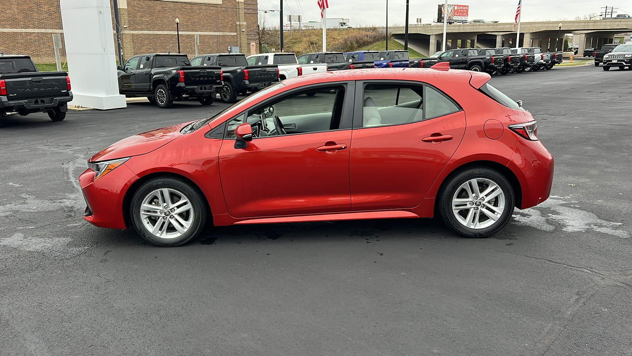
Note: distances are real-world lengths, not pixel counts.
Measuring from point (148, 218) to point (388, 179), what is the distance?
227cm

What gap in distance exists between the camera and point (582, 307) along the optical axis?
3631 millimetres

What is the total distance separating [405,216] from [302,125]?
132 cm

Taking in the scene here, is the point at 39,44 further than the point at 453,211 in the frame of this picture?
Yes

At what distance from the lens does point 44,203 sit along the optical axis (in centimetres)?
644

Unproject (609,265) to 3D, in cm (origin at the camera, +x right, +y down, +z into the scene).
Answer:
(245, 73, 435)

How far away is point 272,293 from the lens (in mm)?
3934

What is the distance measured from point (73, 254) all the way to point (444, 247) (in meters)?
3.41

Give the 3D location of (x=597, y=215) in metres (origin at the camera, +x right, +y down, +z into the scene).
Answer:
(3.06, 0.41, 5.67)

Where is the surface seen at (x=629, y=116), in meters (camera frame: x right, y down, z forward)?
(8.36, -1.65, 13.91)

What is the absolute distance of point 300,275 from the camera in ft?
13.9

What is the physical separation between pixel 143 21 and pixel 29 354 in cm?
5888

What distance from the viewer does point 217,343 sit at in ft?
10.7

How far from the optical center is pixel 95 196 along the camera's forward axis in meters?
4.84

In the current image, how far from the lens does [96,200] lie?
15.9ft

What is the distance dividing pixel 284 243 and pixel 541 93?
19593 mm

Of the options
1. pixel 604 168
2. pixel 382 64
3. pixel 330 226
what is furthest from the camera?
pixel 382 64

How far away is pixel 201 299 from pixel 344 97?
2.27 meters

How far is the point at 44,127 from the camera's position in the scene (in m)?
13.3

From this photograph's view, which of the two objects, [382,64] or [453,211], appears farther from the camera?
[382,64]

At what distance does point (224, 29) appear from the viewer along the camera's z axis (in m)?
64.1

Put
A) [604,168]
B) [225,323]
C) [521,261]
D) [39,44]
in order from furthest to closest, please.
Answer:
1. [39,44]
2. [604,168]
3. [521,261]
4. [225,323]

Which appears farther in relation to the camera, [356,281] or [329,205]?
[329,205]
